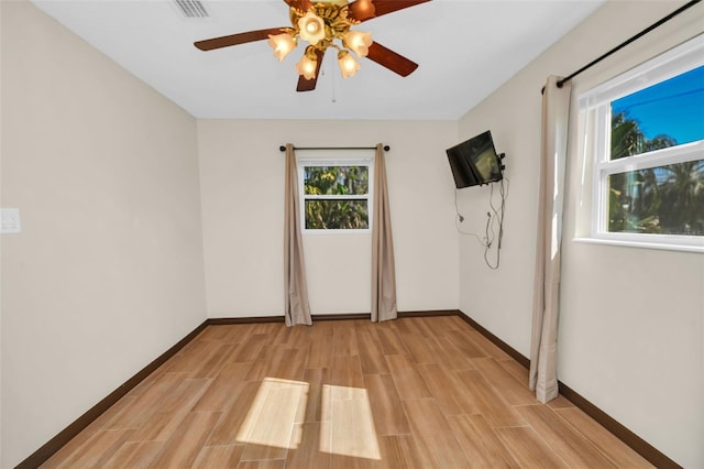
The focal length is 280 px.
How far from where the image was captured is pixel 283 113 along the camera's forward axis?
10.8ft

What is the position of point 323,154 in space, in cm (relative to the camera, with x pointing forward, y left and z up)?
(356, 35, 100)

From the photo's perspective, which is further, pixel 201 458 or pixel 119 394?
pixel 119 394

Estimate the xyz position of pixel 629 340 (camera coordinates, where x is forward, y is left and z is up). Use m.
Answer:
(1.56, -1.52, -0.58)

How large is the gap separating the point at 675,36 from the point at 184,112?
12.6 feet

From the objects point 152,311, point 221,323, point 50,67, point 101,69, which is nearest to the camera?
point 50,67

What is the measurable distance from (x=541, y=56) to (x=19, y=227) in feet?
11.5

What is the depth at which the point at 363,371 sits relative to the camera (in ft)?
7.84

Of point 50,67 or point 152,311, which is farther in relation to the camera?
point 152,311

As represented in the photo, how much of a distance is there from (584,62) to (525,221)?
1.16m

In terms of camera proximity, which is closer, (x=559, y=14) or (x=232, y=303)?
(x=559, y=14)

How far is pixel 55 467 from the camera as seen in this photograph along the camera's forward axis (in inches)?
59.4

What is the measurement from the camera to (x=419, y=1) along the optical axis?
1187 millimetres

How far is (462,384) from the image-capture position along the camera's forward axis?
217 centimetres

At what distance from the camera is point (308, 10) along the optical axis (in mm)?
1209

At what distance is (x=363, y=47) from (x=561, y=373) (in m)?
2.45

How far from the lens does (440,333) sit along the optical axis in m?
3.17

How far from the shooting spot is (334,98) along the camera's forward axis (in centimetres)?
286

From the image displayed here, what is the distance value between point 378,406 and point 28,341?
2023mm

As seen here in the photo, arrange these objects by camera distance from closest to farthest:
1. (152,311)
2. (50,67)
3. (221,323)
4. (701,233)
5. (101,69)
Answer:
1. (701,233)
2. (50,67)
3. (101,69)
4. (152,311)
5. (221,323)

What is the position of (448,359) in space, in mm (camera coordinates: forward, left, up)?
(2562, -870, -1129)

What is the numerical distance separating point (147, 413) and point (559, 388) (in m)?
2.87

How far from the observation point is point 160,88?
104 inches
